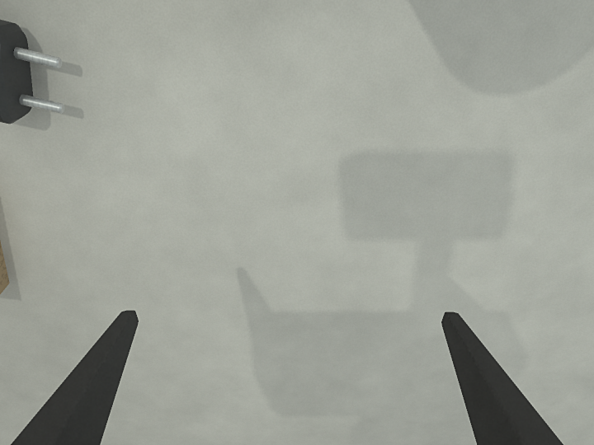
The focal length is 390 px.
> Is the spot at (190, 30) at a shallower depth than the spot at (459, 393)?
yes
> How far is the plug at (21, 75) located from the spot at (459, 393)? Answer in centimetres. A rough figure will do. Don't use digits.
thirty-six centimetres
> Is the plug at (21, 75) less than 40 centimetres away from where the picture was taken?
yes
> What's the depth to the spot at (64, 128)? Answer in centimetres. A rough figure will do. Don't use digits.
eighteen centimetres
